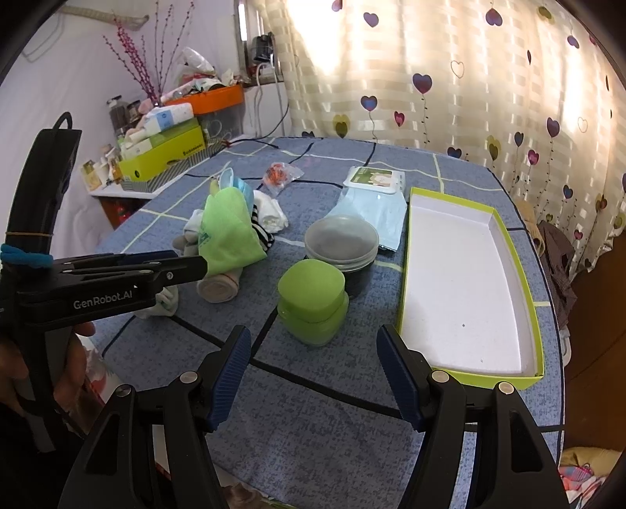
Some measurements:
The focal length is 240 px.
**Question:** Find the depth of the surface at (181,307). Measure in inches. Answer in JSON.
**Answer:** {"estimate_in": 9.6}

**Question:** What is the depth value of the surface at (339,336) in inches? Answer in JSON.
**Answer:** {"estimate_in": 8.3}

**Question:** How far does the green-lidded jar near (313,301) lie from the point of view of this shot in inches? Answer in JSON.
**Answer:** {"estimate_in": 6.8}

